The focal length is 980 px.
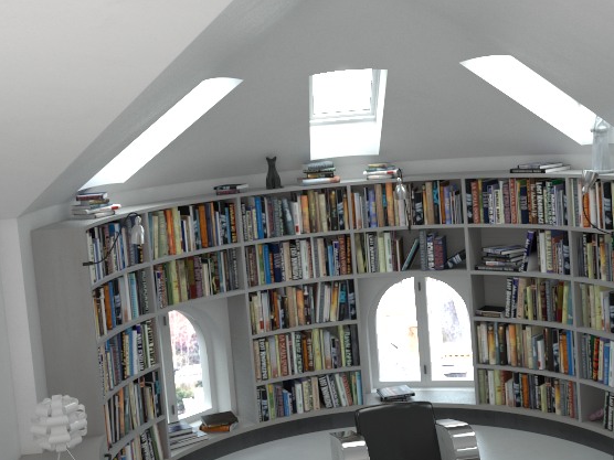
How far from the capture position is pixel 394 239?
8139 millimetres

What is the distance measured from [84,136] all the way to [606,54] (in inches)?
103

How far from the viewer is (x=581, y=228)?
281 inches

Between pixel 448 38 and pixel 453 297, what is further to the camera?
pixel 453 297

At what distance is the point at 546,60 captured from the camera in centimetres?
583

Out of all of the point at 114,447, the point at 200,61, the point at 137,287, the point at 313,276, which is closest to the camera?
the point at 200,61

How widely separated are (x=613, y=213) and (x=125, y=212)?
11.3 ft

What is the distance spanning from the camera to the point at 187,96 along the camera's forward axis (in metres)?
6.92

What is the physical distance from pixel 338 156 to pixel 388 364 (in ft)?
81.9

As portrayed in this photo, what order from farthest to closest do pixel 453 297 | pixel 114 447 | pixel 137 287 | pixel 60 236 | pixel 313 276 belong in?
1. pixel 453 297
2. pixel 313 276
3. pixel 137 287
4. pixel 114 447
5. pixel 60 236

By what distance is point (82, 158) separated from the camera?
530cm

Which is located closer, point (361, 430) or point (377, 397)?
point (361, 430)

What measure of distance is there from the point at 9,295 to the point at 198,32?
9.14ft

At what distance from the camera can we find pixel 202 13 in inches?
147

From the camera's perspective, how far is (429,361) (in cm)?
859

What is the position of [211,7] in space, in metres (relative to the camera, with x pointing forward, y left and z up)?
(3.70, 0.36, 0.85)

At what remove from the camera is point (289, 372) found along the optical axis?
8.11 meters

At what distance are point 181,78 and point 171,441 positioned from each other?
3487mm

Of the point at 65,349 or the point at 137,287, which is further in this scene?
the point at 137,287

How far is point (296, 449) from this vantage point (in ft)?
25.7

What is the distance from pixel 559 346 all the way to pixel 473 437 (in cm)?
185

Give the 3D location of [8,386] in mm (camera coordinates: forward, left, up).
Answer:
(5933, 1805, -946)

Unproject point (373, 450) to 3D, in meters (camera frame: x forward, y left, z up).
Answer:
(6.30, -0.43, -1.41)
